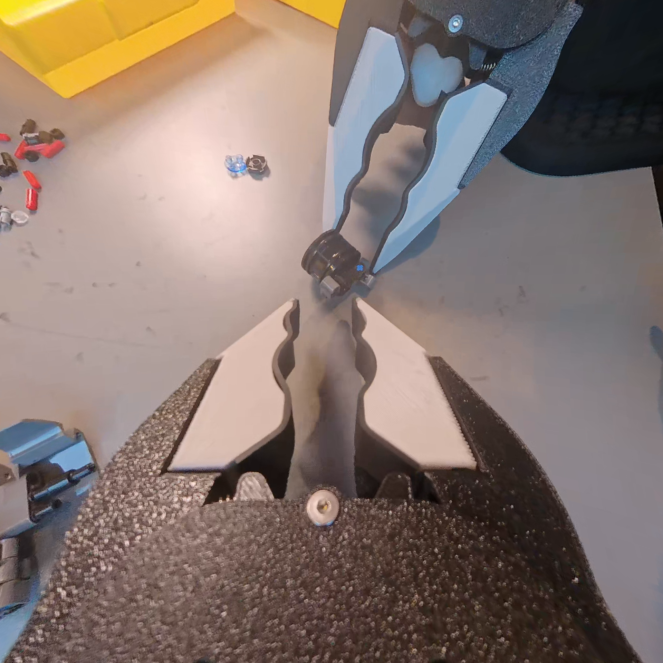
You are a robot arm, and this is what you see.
(1) What depth would a depth sensor at the camera report for the surface at (534, 177)?
(A) 8.7 inches
(B) 4.8 inches
(C) 2.6 inches
Solution: (A)
(2) What depth would a depth sensor at the camera report for the surface at (127, 286)?
(A) 14.2 inches
(B) 29.8 inches
(C) 6.8 inches
Solution: (C)
(3) What depth would a depth sensor at the camera report for the surface at (170, 122)?
(A) 26.0 inches
(B) 15.1 inches
(C) 8.8 inches
(D) 5.1 inches
Solution: (C)
(4) What depth would a depth sensor at the camera report for the surface at (593, 2)?
(A) 4.9 inches
(B) 7.5 inches
(C) 11.5 inches
Solution: (B)
